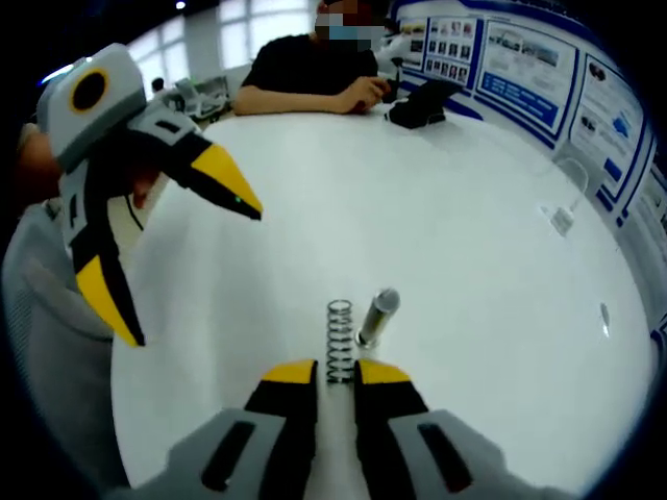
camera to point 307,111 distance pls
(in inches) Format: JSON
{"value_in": 16.5}

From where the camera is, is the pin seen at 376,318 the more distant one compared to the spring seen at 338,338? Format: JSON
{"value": false}

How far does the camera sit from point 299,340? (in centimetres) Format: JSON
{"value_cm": 12.9}

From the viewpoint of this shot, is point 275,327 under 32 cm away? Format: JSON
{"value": true}

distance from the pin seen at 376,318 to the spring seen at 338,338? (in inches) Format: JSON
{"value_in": 1.9}

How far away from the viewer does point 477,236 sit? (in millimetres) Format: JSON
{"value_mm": 189}

